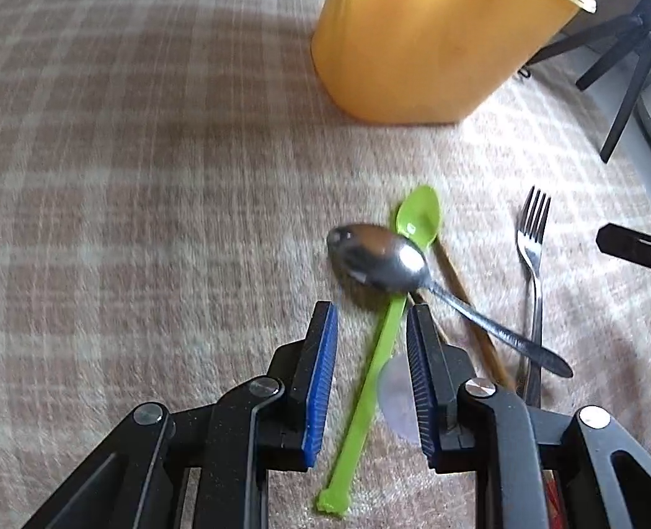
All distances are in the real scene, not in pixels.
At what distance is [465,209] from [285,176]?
11.4 cm

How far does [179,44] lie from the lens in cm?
20.4

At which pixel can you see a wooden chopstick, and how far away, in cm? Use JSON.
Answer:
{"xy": [455, 278], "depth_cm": 20.1}

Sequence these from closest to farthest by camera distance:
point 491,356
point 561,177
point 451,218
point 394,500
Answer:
point 394,500 < point 491,356 < point 451,218 < point 561,177

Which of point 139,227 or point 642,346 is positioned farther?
point 642,346

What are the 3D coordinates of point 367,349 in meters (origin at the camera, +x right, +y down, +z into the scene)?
(0.019, 0.039, 0.173)

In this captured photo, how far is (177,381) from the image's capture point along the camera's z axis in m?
0.14

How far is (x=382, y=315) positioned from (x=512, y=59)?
0.17 metres

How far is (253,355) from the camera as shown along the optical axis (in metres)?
0.16

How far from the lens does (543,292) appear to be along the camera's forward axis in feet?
0.73

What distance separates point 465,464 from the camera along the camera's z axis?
0.07 meters

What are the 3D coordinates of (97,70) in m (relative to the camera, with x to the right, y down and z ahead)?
(-0.141, -0.109, 0.177)

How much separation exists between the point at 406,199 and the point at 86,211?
165mm

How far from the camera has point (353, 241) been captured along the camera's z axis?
0.18m

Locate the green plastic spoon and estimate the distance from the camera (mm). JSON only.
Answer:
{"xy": [387, 323], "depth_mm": 175}

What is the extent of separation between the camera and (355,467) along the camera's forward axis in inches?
5.81

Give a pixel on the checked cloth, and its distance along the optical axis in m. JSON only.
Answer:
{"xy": [90, 137], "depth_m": 0.163}

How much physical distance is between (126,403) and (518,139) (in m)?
0.33

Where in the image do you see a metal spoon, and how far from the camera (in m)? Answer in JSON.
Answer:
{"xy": [387, 261], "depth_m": 0.175}

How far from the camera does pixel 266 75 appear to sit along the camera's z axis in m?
0.21
